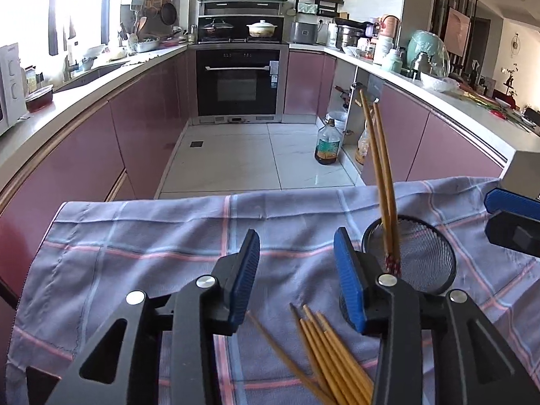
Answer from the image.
width across the oil bottle: 17.7 centimetres.
the oil bottle span: 34.6 centimetres.
larger camera distance the blue-and-pink checked cloth or the oil bottle: The oil bottle.
